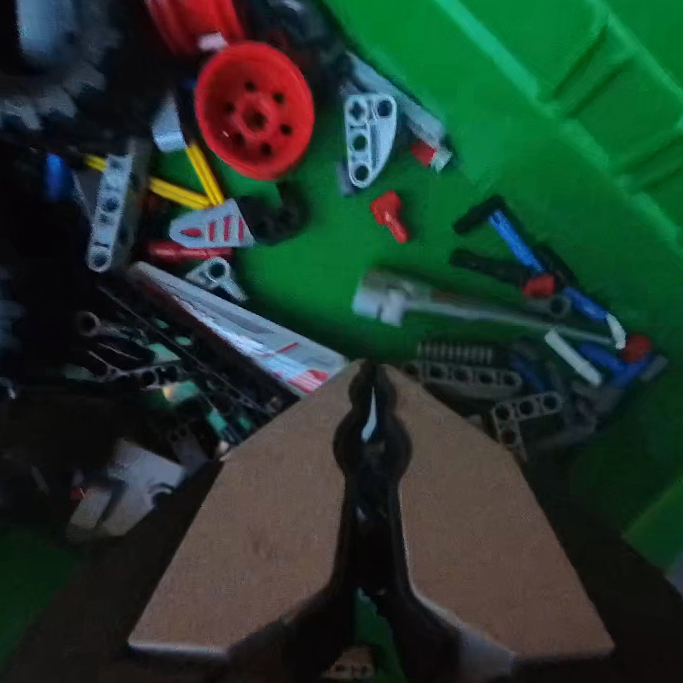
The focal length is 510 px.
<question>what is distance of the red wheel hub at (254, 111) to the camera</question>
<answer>16 cm</answer>
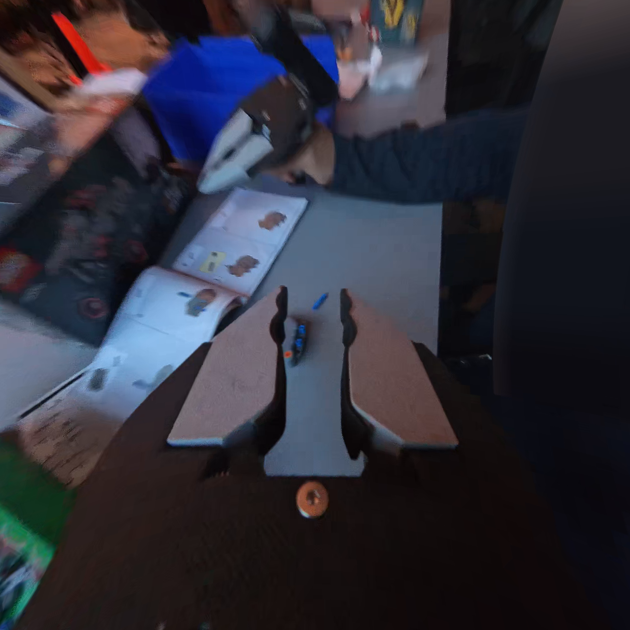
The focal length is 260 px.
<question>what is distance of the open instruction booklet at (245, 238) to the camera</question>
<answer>38 cm</answer>
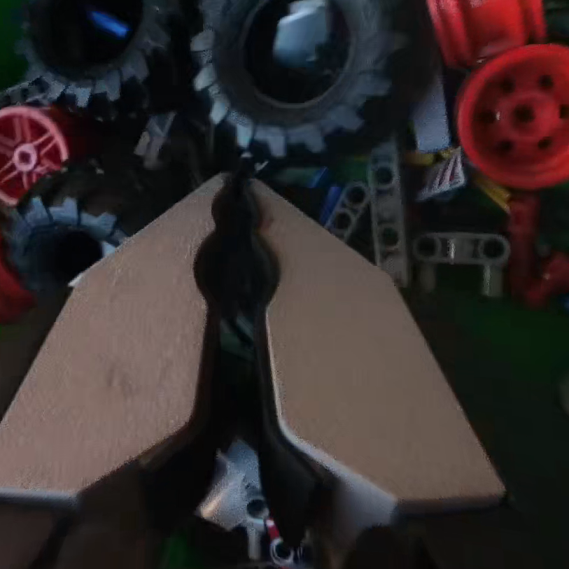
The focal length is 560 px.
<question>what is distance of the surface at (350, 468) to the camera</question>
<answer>7 cm</answer>
